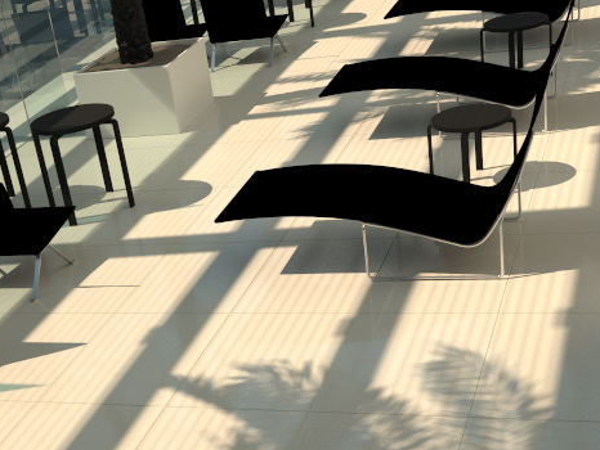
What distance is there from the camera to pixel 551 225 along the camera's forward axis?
768cm

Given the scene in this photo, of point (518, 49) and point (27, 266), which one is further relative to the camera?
point (518, 49)

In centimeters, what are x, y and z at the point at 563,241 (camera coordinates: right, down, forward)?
(166, 12, 743)

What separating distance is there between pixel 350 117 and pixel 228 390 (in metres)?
4.86

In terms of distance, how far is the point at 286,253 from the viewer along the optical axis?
7.86 metres

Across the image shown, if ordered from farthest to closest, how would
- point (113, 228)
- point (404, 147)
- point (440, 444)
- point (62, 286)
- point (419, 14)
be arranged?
point (419, 14)
point (404, 147)
point (113, 228)
point (62, 286)
point (440, 444)

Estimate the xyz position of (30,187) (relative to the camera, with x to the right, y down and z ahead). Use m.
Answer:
(-2.42, -0.35, 10.11)

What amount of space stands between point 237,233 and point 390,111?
2778mm

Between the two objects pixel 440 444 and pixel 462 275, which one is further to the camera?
pixel 462 275

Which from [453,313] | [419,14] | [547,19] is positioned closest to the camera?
[453,313]

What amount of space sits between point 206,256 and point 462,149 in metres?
1.92

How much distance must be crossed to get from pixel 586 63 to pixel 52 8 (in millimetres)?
5381

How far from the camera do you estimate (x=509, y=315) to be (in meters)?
6.57

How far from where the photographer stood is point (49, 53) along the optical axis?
11.2 m

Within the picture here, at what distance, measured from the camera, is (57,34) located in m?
12.2

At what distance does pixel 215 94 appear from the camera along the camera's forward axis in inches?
475

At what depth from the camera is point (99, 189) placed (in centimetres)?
975

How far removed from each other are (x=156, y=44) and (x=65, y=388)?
5966 millimetres

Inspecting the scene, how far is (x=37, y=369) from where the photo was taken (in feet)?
22.0

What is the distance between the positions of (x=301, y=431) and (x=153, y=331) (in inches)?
65.5

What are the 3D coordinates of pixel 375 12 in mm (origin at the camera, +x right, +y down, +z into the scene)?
(877, -2525, 14474)

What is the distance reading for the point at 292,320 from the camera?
6877mm

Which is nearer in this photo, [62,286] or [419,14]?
[62,286]
